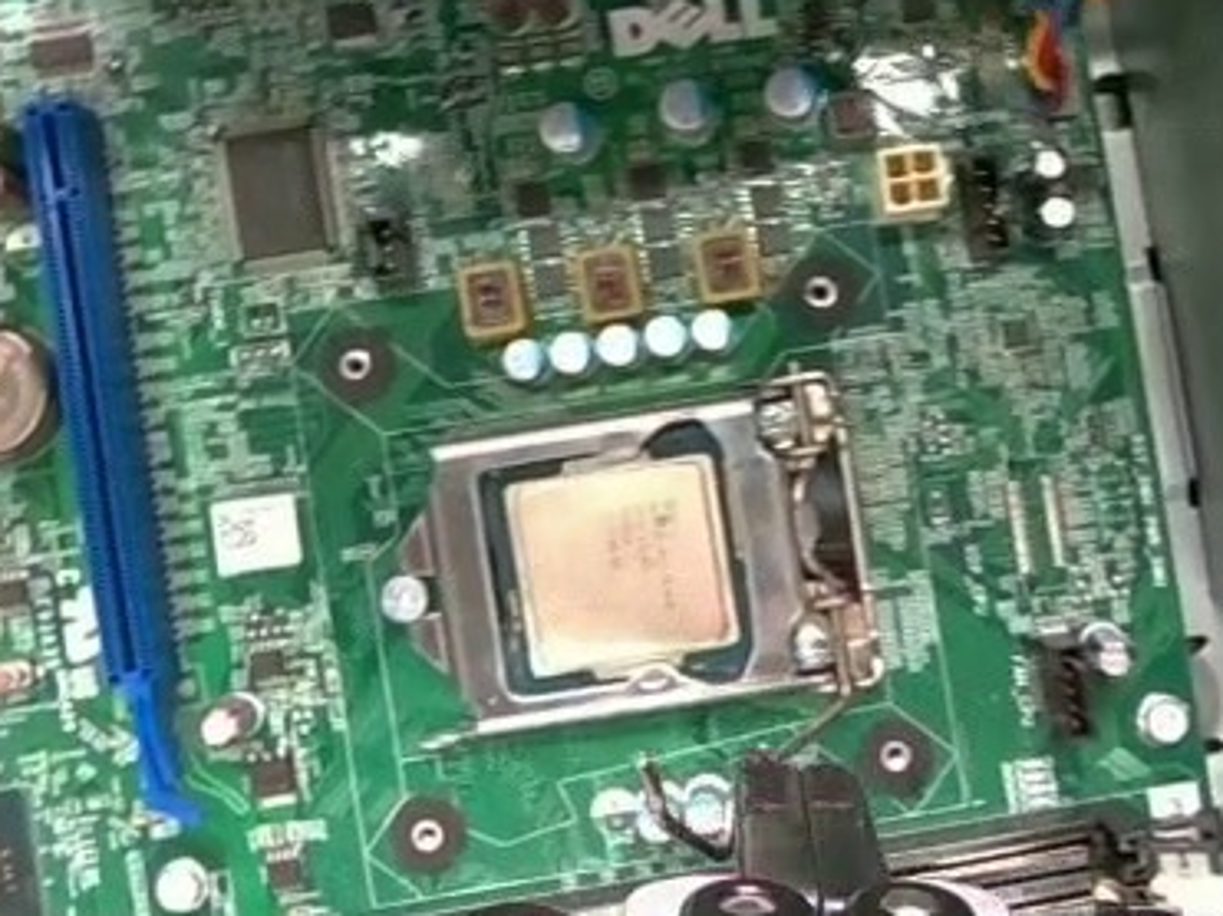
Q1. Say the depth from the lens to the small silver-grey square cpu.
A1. 20.2 cm

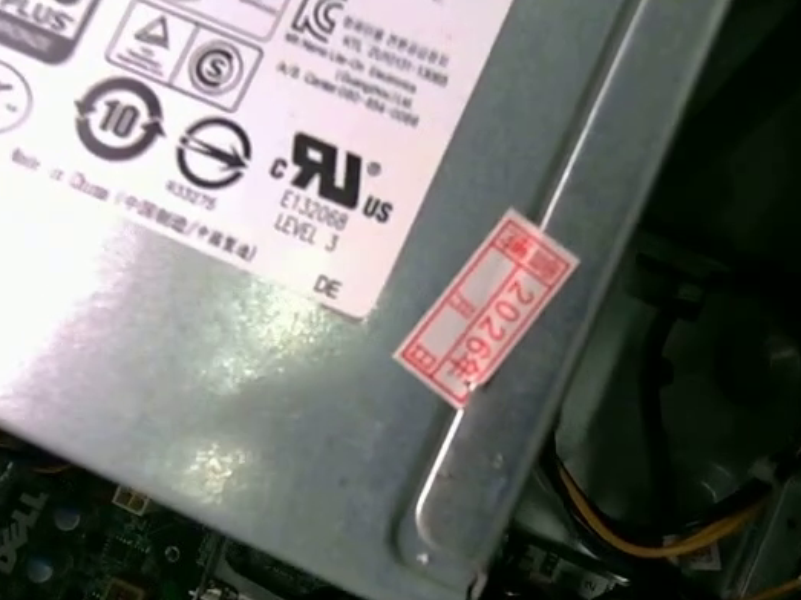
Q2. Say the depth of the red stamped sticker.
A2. 4.7 cm

